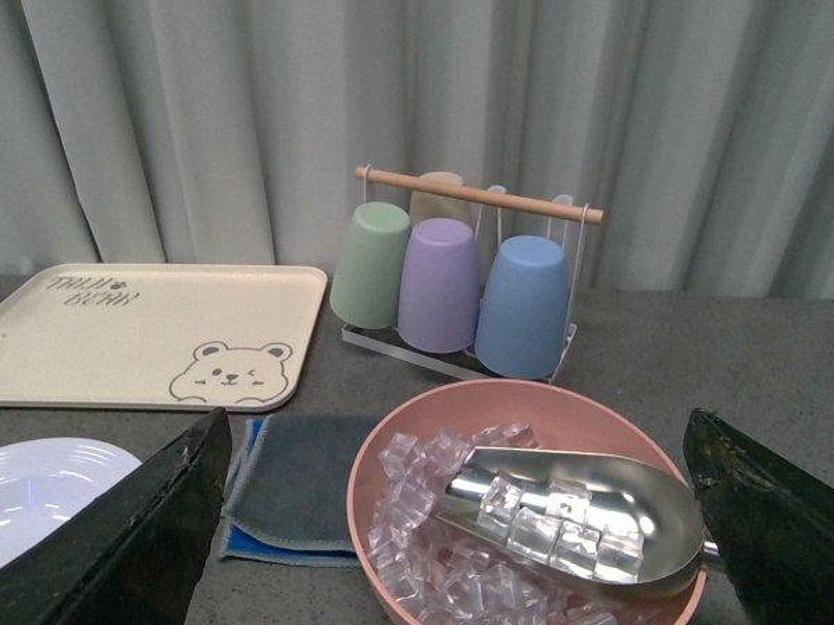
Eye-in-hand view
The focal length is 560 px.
[request] Robot self-check: advance 10 inches in gripper direction; still short of the metal scoop seen at column 583, row 514?
[A] No [B] Yes
[reply] [A]
[request] how do i move the hand so it points straight at the metal scoop seen at column 583, row 514, left/right and up/down
[A] right by 3.8 inches / up by 7.7 inches [B] right by 3.8 inches / down by 7.7 inches [C] left by 3.8 inches / down by 7.7 inches [D] left by 3.8 inches / up by 7.7 inches
[reply] [B]
